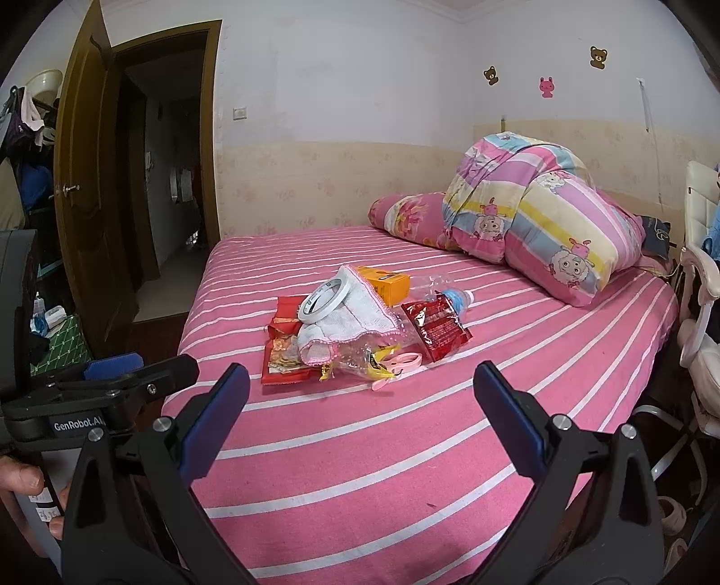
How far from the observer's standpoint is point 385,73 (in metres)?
1.591

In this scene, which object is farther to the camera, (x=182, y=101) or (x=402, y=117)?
(x=182, y=101)

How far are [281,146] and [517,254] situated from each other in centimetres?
150.6

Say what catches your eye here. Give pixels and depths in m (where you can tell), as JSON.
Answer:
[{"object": "small red packet", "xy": [434, 330], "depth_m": 0.405}, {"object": "orange box", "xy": [386, 283], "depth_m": 0.452}, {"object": "white cloth", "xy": [346, 322], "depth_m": 0.376}, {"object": "white chair", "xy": [702, 279]}, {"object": "crushed plastic bottle", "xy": [450, 296], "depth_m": 0.485}, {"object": "large red snack wrapper", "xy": [283, 360], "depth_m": 0.365}]

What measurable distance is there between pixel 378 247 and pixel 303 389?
0.807 metres

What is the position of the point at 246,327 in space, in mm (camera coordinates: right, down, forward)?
(-213, 72, 483)

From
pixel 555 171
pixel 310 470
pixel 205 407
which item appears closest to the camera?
pixel 205 407

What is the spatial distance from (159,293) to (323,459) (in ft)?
8.311

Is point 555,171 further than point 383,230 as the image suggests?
No

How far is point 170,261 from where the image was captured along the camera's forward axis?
9.479 ft

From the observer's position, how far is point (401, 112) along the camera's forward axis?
1765mm

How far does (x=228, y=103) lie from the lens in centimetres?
129.5

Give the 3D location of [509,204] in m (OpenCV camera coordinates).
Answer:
(0.407, -0.230, 0.659)

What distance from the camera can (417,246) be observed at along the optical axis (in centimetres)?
106.1

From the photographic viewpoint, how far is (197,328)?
0.491m

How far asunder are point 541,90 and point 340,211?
1801 mm

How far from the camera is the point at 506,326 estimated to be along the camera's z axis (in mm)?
482

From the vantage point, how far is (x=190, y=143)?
3147 millimetres
